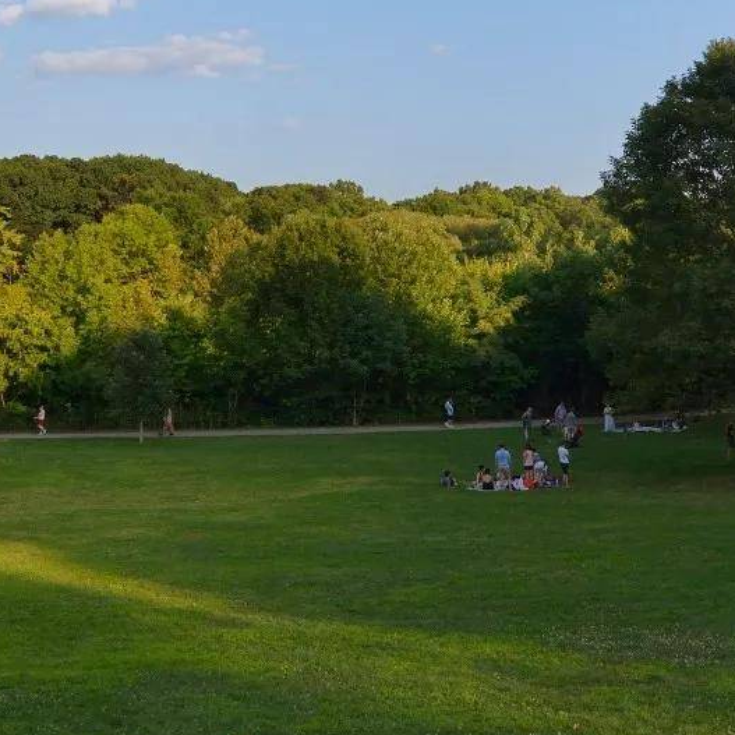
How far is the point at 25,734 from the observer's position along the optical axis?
29.4 feet

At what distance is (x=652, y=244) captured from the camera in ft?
111

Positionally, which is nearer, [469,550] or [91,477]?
[469,550]

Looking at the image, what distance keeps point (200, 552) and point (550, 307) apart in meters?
42.6

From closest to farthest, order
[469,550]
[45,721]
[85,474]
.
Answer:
1. [45,721]
2. [469,550]
3. [85,474]

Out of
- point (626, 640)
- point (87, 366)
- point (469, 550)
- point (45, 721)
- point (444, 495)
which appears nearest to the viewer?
point (45, 721)

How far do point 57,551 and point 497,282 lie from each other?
43868mm

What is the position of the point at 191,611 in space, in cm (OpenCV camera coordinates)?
(-252, 351, 1546)

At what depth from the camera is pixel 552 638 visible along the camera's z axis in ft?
44.7

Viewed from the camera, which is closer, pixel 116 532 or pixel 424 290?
pixel 116 532

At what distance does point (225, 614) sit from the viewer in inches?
604

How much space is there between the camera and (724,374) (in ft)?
110

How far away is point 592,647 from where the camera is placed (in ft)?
42.9

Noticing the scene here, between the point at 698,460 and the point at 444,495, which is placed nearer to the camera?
the point at 444,495

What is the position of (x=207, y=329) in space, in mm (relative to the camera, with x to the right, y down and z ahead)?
(-8487, -1975, 57377)

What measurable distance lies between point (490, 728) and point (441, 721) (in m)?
0.47

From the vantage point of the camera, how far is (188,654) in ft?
40.8

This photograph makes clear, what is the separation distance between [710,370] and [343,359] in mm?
25498

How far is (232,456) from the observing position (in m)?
41.7

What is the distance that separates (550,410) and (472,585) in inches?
1820

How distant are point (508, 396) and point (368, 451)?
1865 centimetres

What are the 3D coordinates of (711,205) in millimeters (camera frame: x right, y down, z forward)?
(9654, -4556, 32814)

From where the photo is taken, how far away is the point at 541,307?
61395mm
